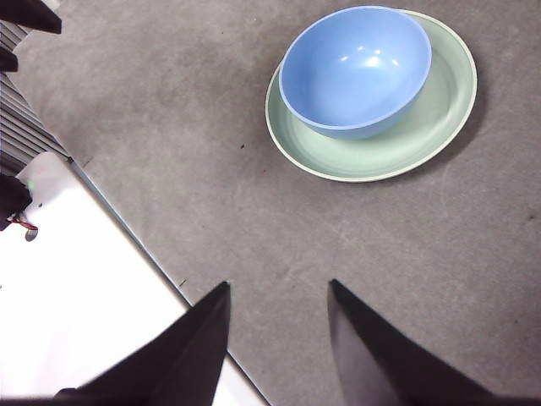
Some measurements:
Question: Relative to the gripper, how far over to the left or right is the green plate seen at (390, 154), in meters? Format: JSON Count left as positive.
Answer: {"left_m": -0.106}

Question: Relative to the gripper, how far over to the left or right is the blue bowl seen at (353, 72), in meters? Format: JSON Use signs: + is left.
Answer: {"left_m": -0.079}

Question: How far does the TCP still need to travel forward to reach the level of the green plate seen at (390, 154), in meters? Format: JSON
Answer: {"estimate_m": 0.247}

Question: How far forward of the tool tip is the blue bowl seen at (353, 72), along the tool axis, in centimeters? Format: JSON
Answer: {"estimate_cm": 31.5}

